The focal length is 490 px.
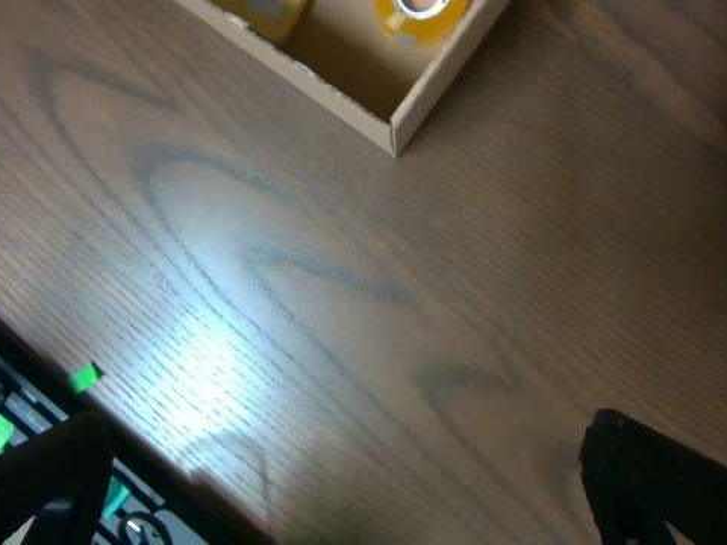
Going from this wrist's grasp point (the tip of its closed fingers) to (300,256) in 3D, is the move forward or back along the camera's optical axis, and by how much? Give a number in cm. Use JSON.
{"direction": "forward", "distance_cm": 22.2}

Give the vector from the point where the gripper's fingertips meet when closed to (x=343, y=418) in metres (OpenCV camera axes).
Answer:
(-0.009, 0.062, 0.231)

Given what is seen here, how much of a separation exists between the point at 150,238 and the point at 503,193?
230 mm

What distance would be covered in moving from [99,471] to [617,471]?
9.3 centimetres

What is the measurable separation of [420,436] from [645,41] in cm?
27.4

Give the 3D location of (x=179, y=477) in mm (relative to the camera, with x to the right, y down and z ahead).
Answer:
(-130, 144, 339)

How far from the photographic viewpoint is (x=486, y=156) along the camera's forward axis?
0.30 m

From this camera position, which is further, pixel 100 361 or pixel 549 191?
pixel 100 361

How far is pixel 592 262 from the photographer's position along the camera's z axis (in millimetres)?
305

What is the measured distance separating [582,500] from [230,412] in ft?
0.78

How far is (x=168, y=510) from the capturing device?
1.043 ft

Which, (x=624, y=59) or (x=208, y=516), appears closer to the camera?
(x=624, y=59)

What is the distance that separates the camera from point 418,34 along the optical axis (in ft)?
0.92

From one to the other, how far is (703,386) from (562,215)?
0.14m

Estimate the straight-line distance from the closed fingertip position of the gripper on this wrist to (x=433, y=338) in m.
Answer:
0.23

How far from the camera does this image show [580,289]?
0.31 metres

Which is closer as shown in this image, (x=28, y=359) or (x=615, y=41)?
(x=615, y=41)

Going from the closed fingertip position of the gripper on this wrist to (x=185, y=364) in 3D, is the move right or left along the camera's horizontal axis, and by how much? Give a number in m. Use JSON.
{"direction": "left", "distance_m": 0.117}

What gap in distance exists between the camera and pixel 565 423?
0.32 metres

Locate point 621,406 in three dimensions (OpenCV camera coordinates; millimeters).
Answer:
(160, 83, 313)

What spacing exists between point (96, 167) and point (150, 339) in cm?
12.2

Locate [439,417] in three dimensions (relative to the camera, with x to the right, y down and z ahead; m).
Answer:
(0.049, 0.094, 0.321)

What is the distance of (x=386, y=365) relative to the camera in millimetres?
320

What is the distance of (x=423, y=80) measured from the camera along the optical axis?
0.20m

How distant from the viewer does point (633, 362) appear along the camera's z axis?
0.31 metres
